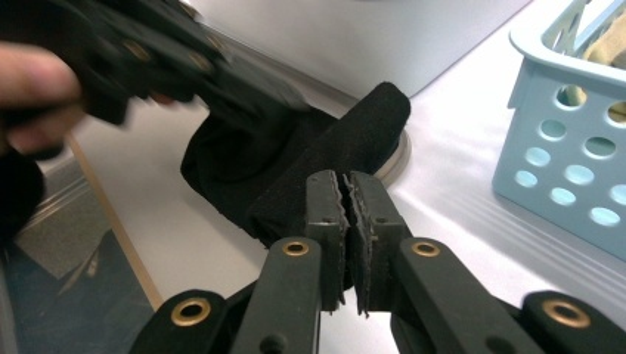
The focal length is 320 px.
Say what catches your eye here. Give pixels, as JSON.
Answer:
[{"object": "black cloth", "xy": [310, 148]}]

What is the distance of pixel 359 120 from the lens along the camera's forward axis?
0.114 m

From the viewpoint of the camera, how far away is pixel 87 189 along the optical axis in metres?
0.220

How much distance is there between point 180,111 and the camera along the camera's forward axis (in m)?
0.258

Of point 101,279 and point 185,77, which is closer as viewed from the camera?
point 185,77

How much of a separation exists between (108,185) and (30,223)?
0.056 meters

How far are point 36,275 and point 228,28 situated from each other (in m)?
0.249

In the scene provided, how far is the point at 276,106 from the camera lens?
0.139 metres

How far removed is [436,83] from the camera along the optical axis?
8.98 inches

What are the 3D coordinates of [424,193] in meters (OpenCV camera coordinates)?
(0.061, 0.009, 0.173)

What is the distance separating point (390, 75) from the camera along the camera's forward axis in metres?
0.198

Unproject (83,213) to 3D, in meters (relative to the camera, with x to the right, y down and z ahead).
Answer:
(-0.149, 0.024, 0.208)

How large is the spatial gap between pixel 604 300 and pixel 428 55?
151mm

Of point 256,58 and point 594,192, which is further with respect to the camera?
point 256,58

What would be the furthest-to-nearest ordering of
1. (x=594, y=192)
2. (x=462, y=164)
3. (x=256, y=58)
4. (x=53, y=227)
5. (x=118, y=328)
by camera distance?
(x=256, y=58) > (x=53, y=227) > (x=462, y=164) > (x=118, y=328) > (x=594, y=192)

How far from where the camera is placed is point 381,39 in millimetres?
178

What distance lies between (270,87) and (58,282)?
6.40 inches

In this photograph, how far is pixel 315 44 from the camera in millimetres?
219
